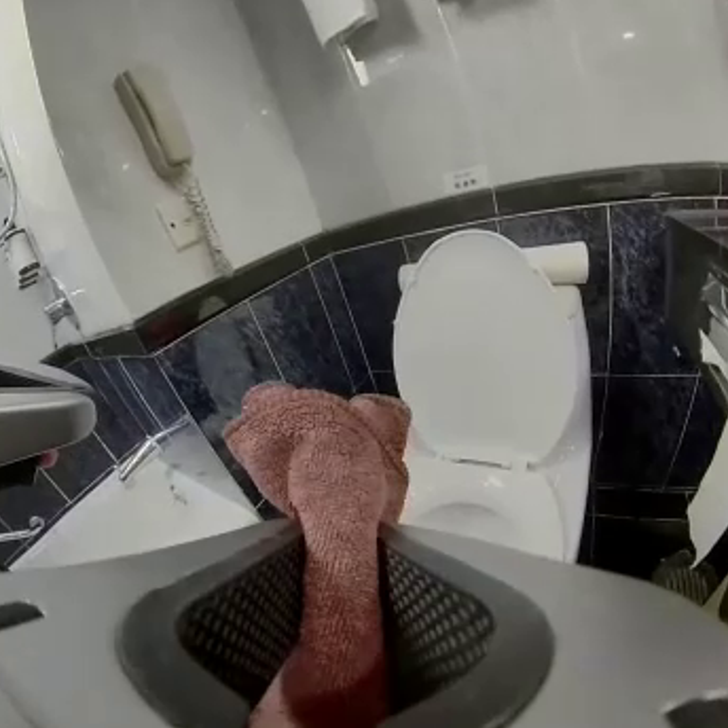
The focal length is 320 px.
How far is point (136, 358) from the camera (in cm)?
54.4
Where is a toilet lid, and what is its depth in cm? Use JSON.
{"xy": [485, 375], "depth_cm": 57.4}
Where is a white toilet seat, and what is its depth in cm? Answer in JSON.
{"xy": [504, 506], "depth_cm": 52.9}
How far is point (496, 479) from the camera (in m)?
0.562
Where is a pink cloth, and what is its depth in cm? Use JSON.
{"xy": [322, 453], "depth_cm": 10.4}
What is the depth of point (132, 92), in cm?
38.9
